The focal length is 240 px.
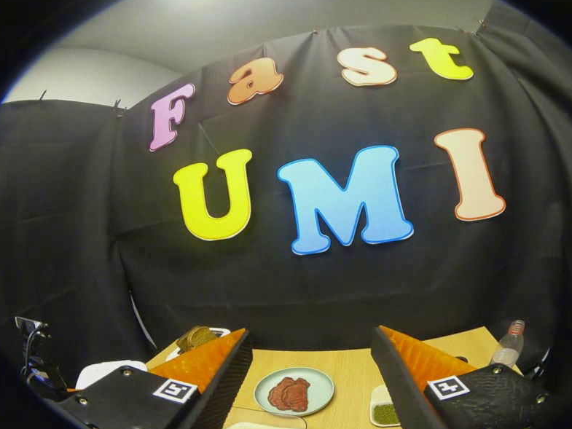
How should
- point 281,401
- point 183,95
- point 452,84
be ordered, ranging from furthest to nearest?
point 183,95 > point 452,84 > point 281,401

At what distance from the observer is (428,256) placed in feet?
1.661

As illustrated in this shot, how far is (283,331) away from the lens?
2.063 ft

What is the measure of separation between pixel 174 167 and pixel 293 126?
17.78 inches

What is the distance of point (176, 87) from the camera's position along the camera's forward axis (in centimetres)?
81.9

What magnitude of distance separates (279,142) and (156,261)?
2.117 feet

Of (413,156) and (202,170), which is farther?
(202,170)

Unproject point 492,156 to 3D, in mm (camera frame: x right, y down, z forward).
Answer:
(566, -208, 444)

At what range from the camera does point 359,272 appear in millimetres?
566

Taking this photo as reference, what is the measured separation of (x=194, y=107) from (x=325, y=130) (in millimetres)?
532

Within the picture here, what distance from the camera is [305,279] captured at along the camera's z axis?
612 mm

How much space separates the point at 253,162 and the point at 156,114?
601 millimetres

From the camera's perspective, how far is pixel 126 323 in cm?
72.6

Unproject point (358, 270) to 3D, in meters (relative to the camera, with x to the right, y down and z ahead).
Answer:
(0.186, 0.164, 0.567)

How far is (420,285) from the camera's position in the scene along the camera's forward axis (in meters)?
0.507

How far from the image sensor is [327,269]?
594mm

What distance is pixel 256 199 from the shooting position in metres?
0.670

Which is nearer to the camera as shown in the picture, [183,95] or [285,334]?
[285,334]

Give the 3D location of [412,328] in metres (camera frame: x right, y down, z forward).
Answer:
(0.343, 0.352, 0.503)

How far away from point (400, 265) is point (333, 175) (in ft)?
1.054

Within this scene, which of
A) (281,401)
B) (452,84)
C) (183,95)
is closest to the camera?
(281,401)

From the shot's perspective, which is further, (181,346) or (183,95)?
(183,95)

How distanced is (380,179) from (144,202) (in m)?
0.834
